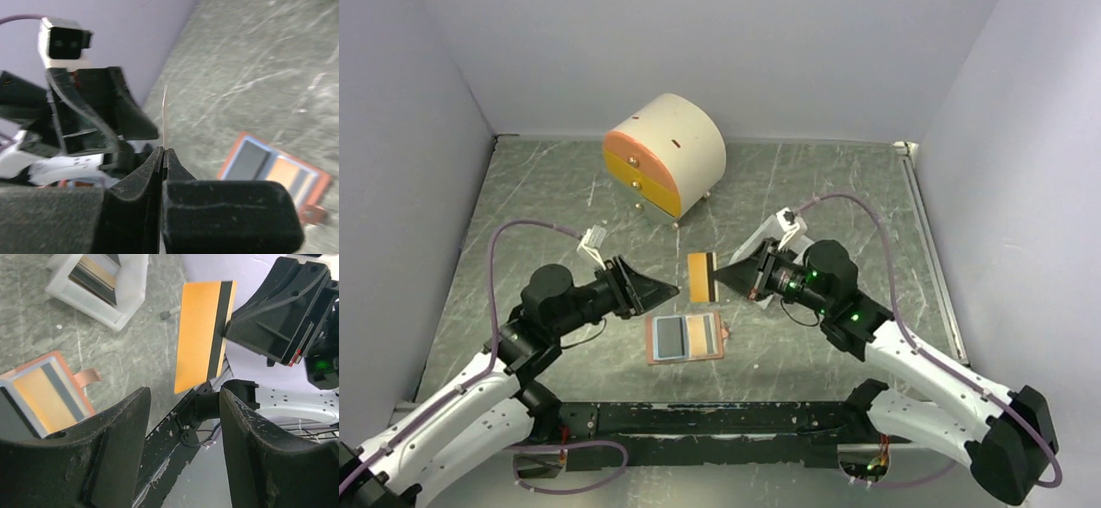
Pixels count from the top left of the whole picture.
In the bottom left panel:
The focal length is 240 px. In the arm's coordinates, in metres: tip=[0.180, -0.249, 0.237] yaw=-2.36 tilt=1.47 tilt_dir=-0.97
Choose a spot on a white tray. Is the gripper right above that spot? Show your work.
White tray: at (130, 277)
Where the gripper would land: (19, 430)
Gap right in the picture ≈ 0.068 m
Gap up in the picture ≈ 0.265 m
Picture right, in the arm's axes = (cos(yaw), sin(yaw)) = (cos(-2.36), sin(-2.36)) = (-0.710, -0.704)
Picture up, in the arm's axes = (-sin(yaw), cos(yaw)) = (0.704, -0.710)
Move = gap right × picture right + gap up × picture up = 0.068 × (-0.710, -0.704) + 0.265 × (0.704, -0.710) = (0.138, -0.236) m
New position = tip + move = (0.180, -0.249) + (0.138, -0.236) = (0.318, -0.485) m
Distance to move = √(0.138² + (-0.236)²) = 0.273 m
Lined up (within 0.02 m)? 0.273 ≥ 0.02, so no
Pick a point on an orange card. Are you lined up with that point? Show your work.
Orange card: at (200, 338)
Where the gripper would land: (19, 430)
Gap right in the picture ≈ 0.013 m
Gap up in the picture ≈ 0.050 m
Picture right, in the arm's axes = (cos(yaw), sin(yaw)) = (cos(-2.36), sin(-2.36)) = (-0.710, -0.704)
Picture up, in the arm's axes = (-sin(yaw), cos(yaw)) = (0.704, -0.710)
Move = gap right × picture right + gap up × picture up = 0.013 × (-0.710, -0.704) + 0.050 × (0.704, -0.710) = (0.026, -0.045) m
New position = tip + move = (0.180, -0.249) + (0.026, -0.045) = (0.206, -0.294) m
Distance to move = √(0.026² + (-0.045)²) = 0.052 m
Lined up (within 0.02 m)? 0.052 ≥ 0.02, so no
